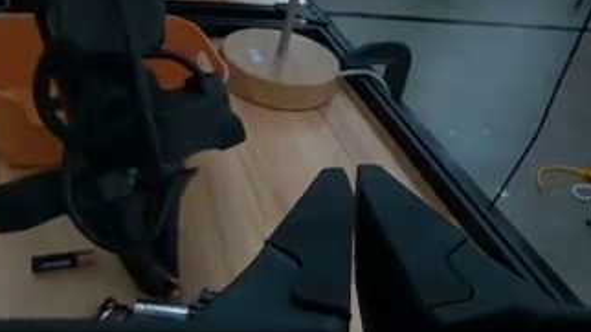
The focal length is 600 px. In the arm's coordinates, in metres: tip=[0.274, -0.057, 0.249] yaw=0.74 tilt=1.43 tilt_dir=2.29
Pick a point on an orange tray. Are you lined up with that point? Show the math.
Orange tray: pixel (26, 147)
Where the gripper would land if it went straight down: below the picture
Error right in the picture ≈ -0.172 m
Error up in the picture ≈ 0.301 m
Picture right, in the arm's axes = (cos(yaw), sin(yaw)) = (cos(0.74), sin(0.74)) = (0.738, 0.674)
Picture up, in the arm's axes = (-sin(yaw), cos(yaw)) = (-0.674, 0.738)
Move = error right * picture right + error up * picture up = -0.172 * (0.738, 0.674) + 0.301 * (-0.674, 0.738) = (-0.330, 0.106) m
Goal = tip + move = (0.274, -0.057) + (-0.330, 0.106) = (-0.056, 0.049) m
Length of the move = sqrt((-0.330)^2 + 0.106^2) = 0.347 m
Lined up (within 0.02 m)? 0.347 >= 0.02, so no
